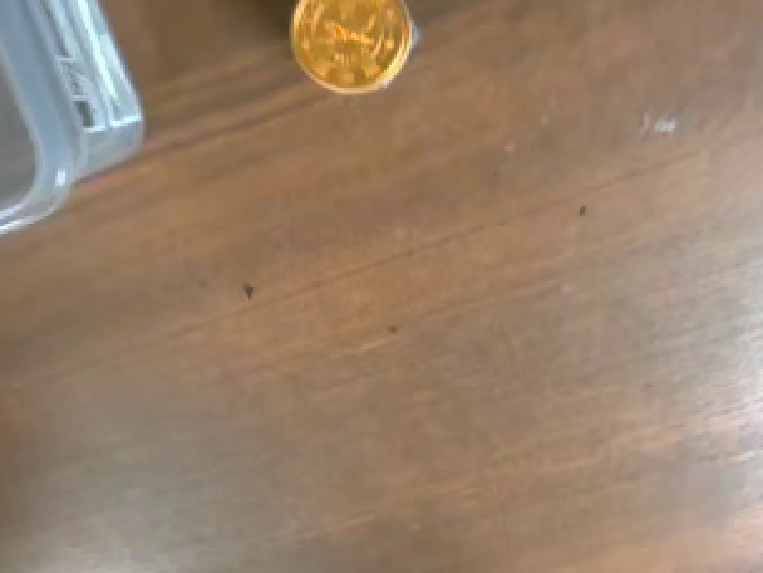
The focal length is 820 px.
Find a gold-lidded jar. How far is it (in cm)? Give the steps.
Pixel: (352, 31)
Edges: (297, 3), (407, 58)
Span in pixels = sqrt((407 - 297)^2 + (58 - 3)^2) = 123 px
Actual span: about 4.1 cm
Depth = focal length * actual span / span in pixels = 820 * 4.1 / 123 = 27.3 cm
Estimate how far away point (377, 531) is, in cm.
35.9
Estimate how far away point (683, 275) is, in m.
0.317
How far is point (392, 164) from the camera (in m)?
0.327
